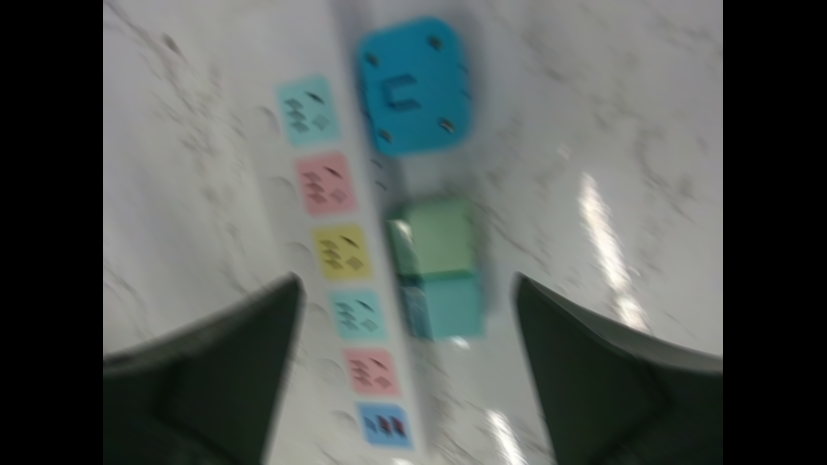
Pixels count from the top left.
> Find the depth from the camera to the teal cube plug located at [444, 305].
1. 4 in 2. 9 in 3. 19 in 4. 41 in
2. 9 in
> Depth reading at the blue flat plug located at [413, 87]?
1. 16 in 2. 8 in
2. 8 in
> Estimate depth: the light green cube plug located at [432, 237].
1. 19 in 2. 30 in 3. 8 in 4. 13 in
3. 8 in
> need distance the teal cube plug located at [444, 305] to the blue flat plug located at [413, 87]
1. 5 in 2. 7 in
1. 5 in
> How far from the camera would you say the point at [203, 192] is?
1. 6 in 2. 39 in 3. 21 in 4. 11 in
4. 11 in
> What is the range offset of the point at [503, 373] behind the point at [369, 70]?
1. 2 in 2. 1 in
1. 2 in
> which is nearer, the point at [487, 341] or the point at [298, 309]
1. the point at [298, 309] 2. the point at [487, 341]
1. the point at [298, 309]
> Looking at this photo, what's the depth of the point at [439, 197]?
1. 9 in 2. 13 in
1. 9 in
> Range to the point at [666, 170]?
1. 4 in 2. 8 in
2. 8 in
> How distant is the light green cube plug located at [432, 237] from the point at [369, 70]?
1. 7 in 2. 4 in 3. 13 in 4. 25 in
2. 4 in
